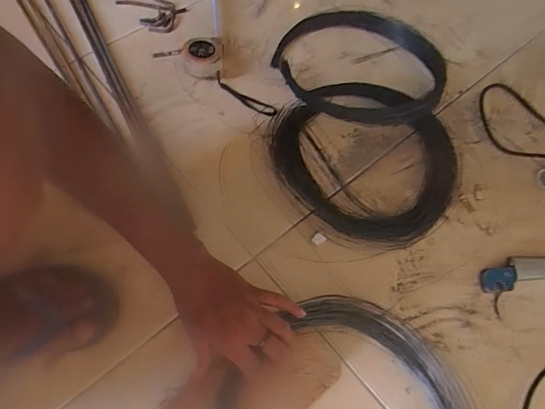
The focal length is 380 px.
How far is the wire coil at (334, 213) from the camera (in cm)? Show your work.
Endpoints: (274, 170), (457, 170)
Physical span ≈ 27.7 cm
Span in the image = 457 - 274 = 183 px
Distance from the camera = focal length · physical span / span in the image = 380 · 27.7 / 183 = 57.5 cm
